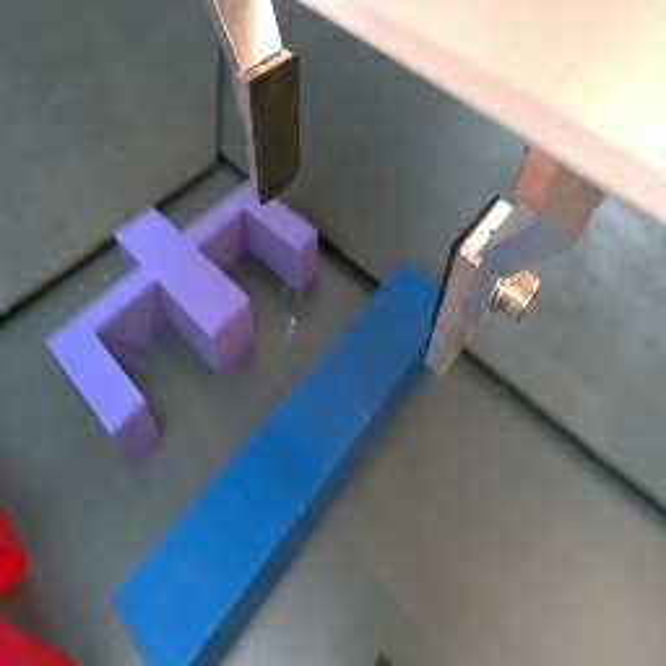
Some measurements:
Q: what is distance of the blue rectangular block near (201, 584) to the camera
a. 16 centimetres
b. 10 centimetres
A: a.
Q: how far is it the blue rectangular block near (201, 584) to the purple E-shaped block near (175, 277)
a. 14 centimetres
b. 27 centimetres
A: a.
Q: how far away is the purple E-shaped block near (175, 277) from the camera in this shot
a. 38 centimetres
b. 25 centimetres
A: b.
